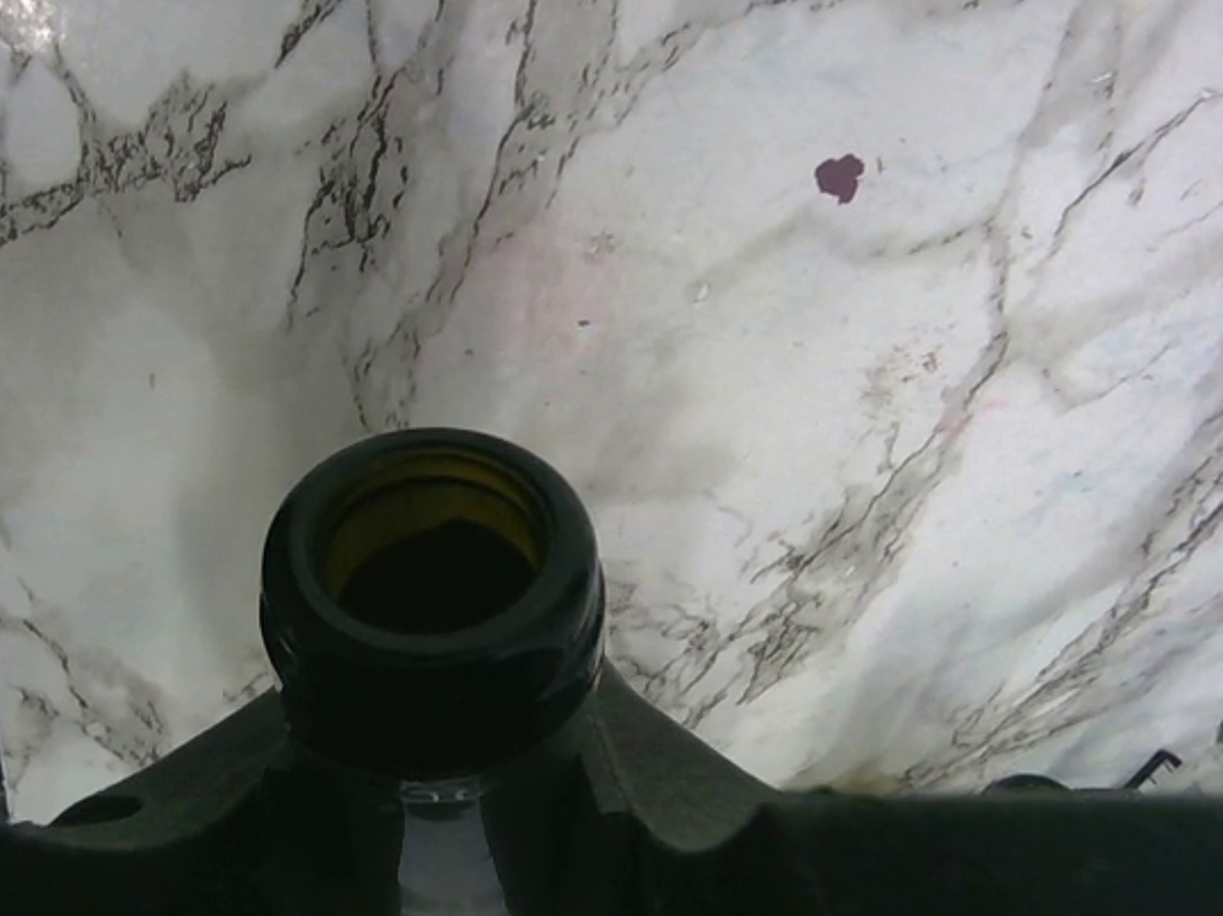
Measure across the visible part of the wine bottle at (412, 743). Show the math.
True size ≈ 3.0 cm
Edges: (292, 743), (578, 743)
Apparent size = 578 - 292 = 286 px
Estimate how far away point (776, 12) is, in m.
0.128
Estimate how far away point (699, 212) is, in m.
0.150
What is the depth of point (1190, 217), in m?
0.167
